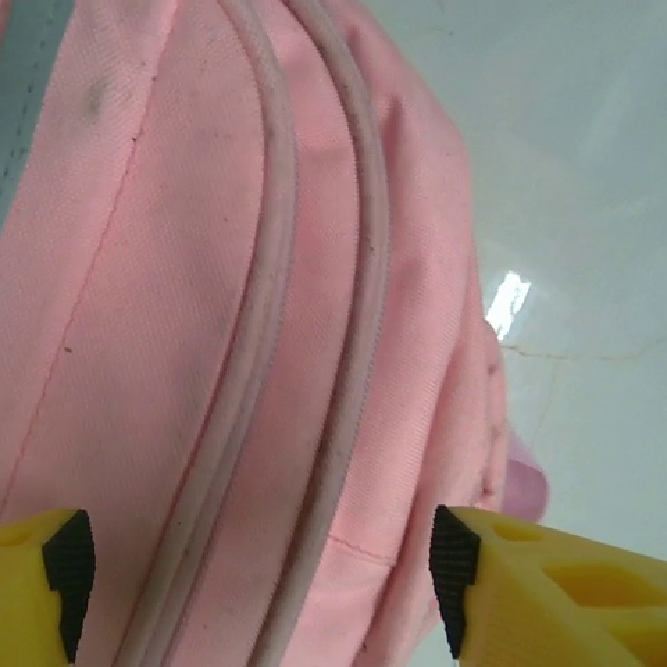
<question>The bag at (143,274) would vanish from the frame earliest under a pan in which direction, left or right?
A. left
B. right</question>
<answer>B. right</answer>
<question>If I nudge the grey-green strip at (38,21) horizontally to increase its separation from the gripper, does it move right or left?
A. left
B. right</question>
<answer>A. left</answer>
